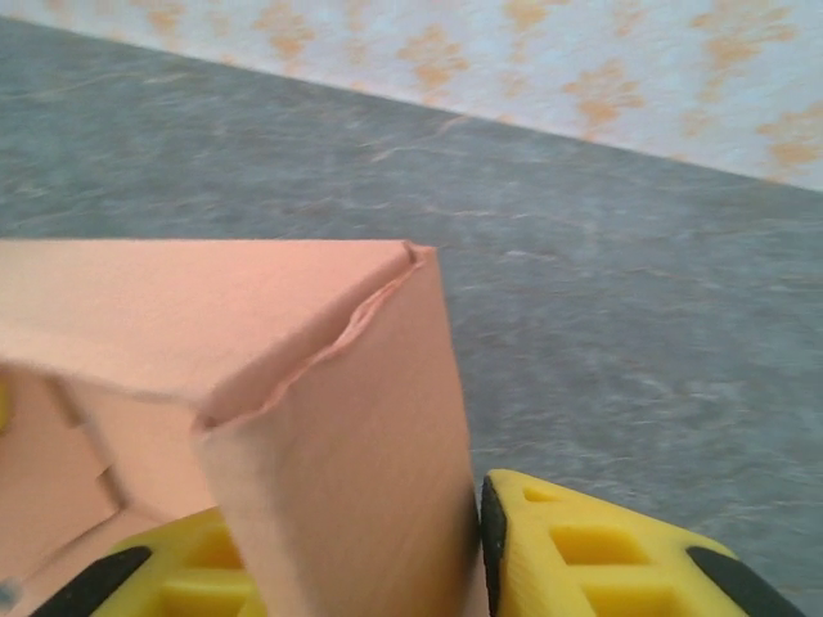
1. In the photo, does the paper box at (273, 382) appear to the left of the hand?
yes
